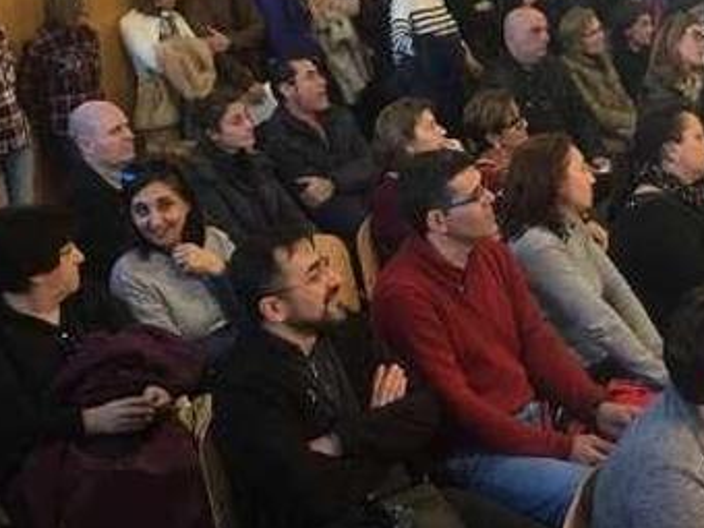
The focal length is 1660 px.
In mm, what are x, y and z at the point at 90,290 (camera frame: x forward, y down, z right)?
(4212, 67, -648)

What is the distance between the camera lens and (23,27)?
7286 millimetres

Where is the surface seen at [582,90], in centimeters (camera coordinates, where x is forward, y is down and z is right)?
(639, -68, 90)

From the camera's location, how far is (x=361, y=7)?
8.10 m

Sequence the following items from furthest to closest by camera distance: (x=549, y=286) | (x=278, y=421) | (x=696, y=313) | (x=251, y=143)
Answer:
(x=251, y=143)
(x=549, y=286)
(x=278, y=421)
(x=696, y=313)

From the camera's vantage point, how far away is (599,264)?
4123 mm

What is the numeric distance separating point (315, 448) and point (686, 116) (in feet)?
5.51

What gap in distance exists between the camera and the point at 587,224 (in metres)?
4.43

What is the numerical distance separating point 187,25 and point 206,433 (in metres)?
4.64

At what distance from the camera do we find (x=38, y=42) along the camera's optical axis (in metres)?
7.05

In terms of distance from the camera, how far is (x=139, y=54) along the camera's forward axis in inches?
292

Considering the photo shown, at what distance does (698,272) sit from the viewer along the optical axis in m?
4.26

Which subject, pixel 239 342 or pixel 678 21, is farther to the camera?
pixel 678 21

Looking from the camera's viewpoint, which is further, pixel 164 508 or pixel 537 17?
pixel 537 17

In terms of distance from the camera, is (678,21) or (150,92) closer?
(678,21)

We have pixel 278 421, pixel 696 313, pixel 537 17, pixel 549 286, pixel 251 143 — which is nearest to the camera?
pixel 696 313

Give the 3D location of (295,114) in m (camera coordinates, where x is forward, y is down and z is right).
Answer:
(5.98, -0.53, -0.20)

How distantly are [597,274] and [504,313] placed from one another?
0.51 metres

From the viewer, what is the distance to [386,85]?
26.0 feet

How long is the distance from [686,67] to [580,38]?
2.24 ft

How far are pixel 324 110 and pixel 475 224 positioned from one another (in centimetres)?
264

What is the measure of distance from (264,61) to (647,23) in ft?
5.84

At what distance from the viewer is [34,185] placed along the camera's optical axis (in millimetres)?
7066
